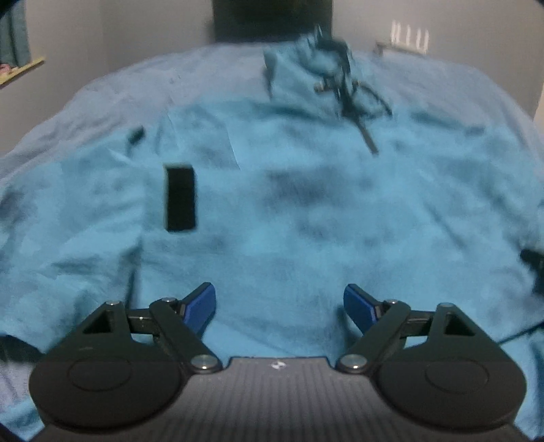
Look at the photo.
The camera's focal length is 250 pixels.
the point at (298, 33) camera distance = 133 cm
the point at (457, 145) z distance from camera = 32 cm
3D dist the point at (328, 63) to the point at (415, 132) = 26 cm
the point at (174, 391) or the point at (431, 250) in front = the point at (174, 391)
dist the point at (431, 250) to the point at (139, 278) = 26 cm
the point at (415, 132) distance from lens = 34 cm
